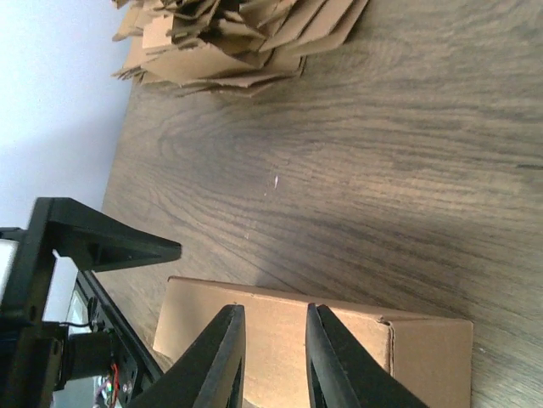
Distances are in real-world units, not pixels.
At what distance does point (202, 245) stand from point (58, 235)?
204mm

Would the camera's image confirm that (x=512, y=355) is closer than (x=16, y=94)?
Yes

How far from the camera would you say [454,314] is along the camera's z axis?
7.44 inches

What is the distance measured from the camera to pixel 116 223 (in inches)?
7.98

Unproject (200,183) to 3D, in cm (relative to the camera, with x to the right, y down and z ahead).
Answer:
(-8.7, -2.6, 41.8)

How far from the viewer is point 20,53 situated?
1.976 ft

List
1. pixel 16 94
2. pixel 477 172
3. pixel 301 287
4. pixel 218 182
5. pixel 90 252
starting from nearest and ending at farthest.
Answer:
pixel 477 172
pixel 90 252
pixel 301 287
pixel 218 182
pixel 16 94

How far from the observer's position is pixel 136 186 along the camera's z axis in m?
0.574

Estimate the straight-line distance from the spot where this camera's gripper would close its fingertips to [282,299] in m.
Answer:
0.069

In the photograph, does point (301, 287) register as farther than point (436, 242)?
Yes

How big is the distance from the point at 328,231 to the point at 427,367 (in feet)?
0.434

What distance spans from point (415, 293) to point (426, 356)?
0.229 ft

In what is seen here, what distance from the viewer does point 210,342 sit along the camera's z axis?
70 mm

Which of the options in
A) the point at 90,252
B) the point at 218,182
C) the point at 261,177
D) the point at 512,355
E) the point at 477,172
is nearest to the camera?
the point at 512,355

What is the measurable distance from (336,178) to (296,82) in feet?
0.372

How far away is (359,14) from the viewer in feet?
0.860

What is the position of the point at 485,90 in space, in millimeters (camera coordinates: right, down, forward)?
(129, -68, 196)

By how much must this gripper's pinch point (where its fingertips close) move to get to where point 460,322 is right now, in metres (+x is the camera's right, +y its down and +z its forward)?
(0.097, 0.027, 0.075)

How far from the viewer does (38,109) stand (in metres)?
0.635

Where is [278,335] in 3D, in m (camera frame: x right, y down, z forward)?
(0.004, 0.063, 0.159)

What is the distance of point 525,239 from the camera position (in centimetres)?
17.1

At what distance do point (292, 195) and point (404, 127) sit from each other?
0.110 metres

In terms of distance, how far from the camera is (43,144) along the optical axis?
2.137 feet

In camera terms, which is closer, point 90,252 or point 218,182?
point 90,252

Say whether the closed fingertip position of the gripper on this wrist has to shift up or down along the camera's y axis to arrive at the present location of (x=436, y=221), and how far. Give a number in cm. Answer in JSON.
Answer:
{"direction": "up", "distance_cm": 2.4}

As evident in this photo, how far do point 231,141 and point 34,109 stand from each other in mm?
491

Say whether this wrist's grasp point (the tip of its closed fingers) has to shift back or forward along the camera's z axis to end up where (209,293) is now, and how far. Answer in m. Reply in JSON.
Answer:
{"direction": "forward", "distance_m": 0.109}
